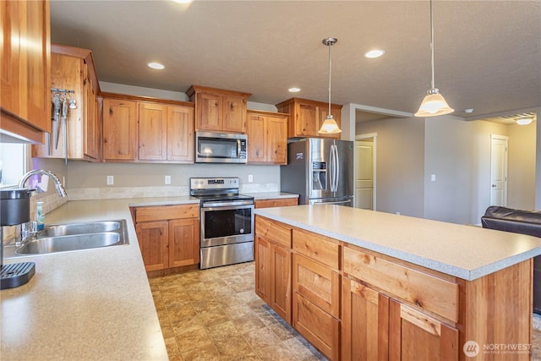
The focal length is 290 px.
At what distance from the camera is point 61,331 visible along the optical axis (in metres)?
0.66

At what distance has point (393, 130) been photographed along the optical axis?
580cm

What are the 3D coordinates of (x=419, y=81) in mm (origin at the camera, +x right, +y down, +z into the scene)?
(1786, -1184, 3436)

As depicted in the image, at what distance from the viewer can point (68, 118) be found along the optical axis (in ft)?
6.78

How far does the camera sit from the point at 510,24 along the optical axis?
2152 millimetres

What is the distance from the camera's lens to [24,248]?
1457 mm

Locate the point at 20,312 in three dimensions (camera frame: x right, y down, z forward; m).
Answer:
(-0.66, 0.35, 0.75)

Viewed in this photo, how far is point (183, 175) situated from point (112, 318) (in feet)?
11.1

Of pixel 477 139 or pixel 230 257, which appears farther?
pixel 477 139

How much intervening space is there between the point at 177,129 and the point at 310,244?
2.54 metres

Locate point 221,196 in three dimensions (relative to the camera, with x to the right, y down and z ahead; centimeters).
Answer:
(-65, 21, 377)

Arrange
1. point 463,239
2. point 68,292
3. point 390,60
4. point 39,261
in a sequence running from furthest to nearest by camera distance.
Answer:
point 390,60
point 463,239
point 39,261
point 68,292

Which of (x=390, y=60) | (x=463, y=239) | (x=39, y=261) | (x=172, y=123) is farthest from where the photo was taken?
(x=172, y=123)

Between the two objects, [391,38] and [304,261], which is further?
[391,38]

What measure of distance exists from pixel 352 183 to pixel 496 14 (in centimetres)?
269

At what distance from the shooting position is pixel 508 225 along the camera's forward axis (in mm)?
2234

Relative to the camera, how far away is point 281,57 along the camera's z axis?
9.01 feet

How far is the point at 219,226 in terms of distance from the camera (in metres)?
3.54

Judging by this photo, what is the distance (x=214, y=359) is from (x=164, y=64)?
2.66 meters

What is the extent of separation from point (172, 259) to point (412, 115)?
477cm

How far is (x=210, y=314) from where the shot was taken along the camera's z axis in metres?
2.42

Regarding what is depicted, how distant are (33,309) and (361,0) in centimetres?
221

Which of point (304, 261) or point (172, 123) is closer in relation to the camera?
point (304, 261)
